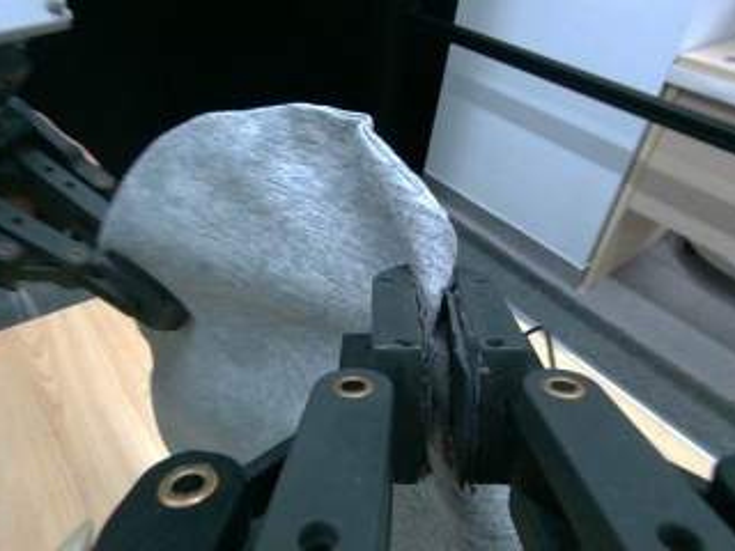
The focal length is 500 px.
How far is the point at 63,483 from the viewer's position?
42.5 cm

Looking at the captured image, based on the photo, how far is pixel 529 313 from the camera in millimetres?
1506

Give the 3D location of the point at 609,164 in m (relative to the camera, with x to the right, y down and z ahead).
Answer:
(0.689, -0.317, 1.387)

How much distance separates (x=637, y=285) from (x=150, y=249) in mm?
1746

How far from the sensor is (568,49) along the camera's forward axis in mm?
1317

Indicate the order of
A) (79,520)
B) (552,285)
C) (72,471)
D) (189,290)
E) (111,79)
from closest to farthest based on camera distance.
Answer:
(189,290), (79,520), (72,471), (111,79), (552,285)

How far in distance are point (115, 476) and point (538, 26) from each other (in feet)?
4.724

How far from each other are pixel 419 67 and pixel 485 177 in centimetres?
47.5

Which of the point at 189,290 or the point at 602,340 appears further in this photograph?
the point at 602,340

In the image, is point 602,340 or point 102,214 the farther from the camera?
point 602,340

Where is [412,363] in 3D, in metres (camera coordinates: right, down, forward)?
(0.007, 0.014, 0.080)

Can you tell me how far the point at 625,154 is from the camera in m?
1.338

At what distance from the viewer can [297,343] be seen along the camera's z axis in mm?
167

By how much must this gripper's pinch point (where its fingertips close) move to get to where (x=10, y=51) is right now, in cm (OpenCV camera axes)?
(-14.7, -9.0, 7.9)

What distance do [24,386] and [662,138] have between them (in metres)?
1.431

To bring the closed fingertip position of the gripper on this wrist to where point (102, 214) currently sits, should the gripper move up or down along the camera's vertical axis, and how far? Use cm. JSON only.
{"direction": "up", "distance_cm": 3.2}

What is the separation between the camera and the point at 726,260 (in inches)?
63.55

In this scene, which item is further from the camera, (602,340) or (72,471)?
(602,340)

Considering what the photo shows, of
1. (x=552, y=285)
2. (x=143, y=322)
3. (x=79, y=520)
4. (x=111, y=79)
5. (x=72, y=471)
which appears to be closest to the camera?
(x=143, y=322)

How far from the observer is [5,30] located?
175mm

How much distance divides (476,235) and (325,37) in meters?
0.835

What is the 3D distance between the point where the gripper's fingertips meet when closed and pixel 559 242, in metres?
1.632

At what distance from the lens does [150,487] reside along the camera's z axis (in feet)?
0.182

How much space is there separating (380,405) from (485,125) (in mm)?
1750

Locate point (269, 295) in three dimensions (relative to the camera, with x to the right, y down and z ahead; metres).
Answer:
(-0.032, 0.006, 0.165)

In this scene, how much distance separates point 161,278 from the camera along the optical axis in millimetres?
201

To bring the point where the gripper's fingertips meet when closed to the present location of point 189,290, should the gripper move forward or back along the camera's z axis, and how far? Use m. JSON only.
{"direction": "forward", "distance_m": 0.080}
